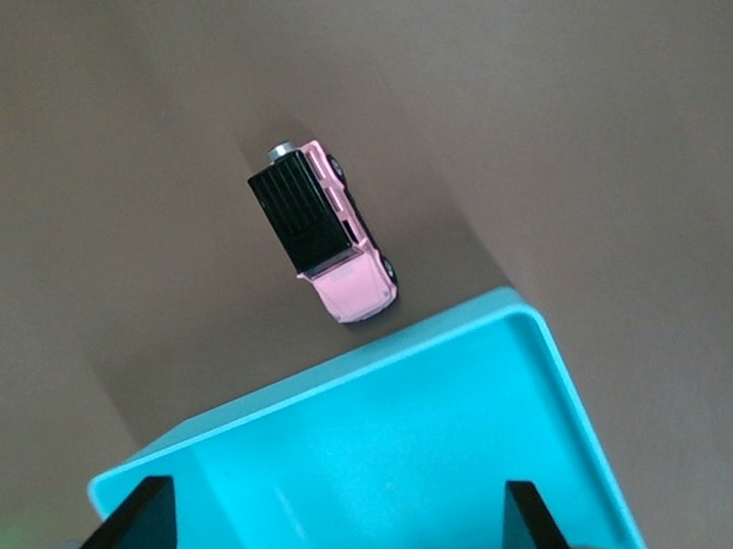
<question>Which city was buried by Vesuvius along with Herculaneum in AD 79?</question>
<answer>Pompeii was buried along with Herculaneum when Vesuvius erupted in AD 79.</answer>
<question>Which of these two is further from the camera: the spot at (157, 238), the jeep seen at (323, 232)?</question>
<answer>The spot at (157, 238).</answer>
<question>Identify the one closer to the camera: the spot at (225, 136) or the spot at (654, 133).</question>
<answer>The spot at (654, 133).</answer>
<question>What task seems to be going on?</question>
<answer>Possibly putting a toy away</answer>
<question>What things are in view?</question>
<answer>A pink and black toy car, a turquoise plastic container and two dark gripper tips are on or above a plain brownish surface.</answer>
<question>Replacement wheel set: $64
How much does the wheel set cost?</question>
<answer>The wheel set costs $64.</answer>
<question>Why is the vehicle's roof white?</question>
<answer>The vehicle's roof is actually black, not white.</answer>
